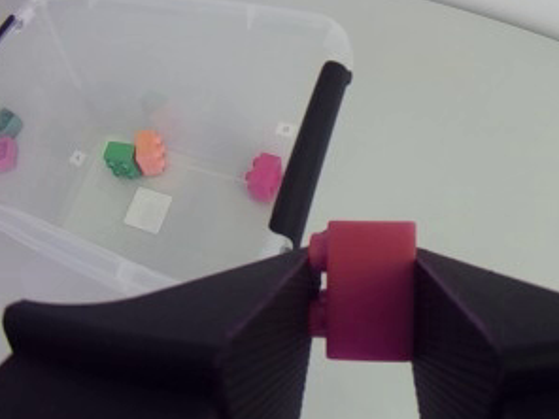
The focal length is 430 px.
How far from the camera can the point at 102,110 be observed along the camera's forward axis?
0.41 metres

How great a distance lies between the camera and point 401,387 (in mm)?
321

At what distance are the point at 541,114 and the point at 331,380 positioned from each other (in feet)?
1.20

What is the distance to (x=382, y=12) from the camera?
1.639ft

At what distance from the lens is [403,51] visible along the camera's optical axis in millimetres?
468

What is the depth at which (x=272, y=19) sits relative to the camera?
0.26 meters

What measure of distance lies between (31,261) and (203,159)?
0.707ft

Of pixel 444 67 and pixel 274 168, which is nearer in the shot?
pixel 274 168

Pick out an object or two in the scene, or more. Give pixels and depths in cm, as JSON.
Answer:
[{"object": "red brick", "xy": [369, 287], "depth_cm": 9.4}]

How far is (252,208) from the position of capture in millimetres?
398

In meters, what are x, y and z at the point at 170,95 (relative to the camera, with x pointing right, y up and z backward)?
(-0.097, 0.095, -0.358)

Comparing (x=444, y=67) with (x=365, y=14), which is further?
(x=365, y=14)

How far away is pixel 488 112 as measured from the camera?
422 mm

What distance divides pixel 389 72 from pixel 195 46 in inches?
9.74

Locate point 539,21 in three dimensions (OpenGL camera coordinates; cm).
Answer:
(34.9, 25.2, -46.6)

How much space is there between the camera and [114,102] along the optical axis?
396 millimetres

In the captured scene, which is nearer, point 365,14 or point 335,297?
point 335,297

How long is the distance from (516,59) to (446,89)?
0.397 feet
